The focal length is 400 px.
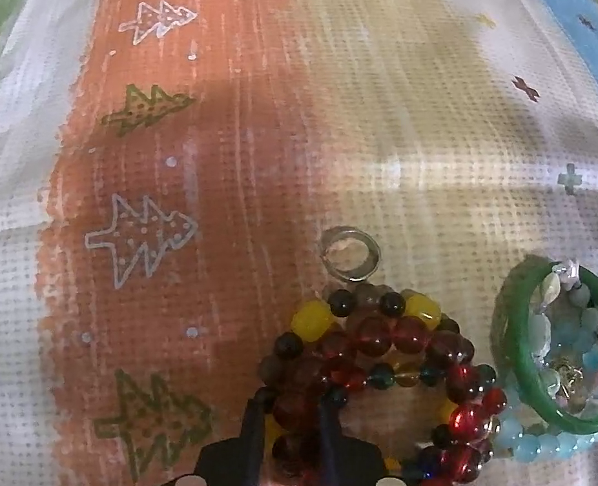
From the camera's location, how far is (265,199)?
14.7cm

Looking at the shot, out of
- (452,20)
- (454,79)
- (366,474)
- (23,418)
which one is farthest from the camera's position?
(452,20)

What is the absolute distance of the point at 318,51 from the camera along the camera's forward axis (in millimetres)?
179

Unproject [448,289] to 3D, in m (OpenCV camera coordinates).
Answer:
(0.056, 0.016, 0.141)

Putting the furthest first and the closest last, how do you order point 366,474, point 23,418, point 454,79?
point 454,79
point 23,418
point 366,474

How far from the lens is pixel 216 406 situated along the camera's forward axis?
12.0cm

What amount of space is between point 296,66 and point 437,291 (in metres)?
0.118

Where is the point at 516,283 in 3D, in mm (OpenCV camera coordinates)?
(87, 13, 143)

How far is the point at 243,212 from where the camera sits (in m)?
0.145

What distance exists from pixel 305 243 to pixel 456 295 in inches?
2.34

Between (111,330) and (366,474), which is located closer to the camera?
(366,474)

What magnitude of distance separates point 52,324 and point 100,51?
5.63 inches

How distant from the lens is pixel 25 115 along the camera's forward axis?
15.8 centimetres

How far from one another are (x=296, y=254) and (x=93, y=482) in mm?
109

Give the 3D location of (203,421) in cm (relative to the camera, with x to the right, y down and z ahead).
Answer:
(-3.2, 5.7, 11.7)

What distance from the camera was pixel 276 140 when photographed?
0.512 ft

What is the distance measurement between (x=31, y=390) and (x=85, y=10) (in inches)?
8.43

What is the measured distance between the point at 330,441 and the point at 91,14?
0.250 m

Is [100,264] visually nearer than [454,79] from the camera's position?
Yes

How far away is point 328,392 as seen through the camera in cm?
12.0

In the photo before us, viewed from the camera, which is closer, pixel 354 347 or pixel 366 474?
pixel 366 474

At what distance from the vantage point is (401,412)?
0.410ft

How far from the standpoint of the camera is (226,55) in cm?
17.5
